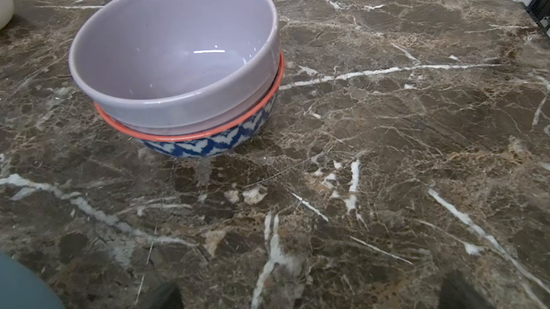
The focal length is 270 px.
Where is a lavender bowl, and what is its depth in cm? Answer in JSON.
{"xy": [174, 55], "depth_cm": 19.6}
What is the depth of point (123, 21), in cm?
17.2
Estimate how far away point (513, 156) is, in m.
0.21
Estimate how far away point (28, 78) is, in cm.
24.6
